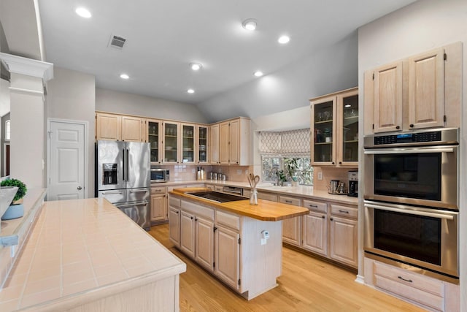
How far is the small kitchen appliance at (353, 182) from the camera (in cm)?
327.7
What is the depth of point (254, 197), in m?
2.553
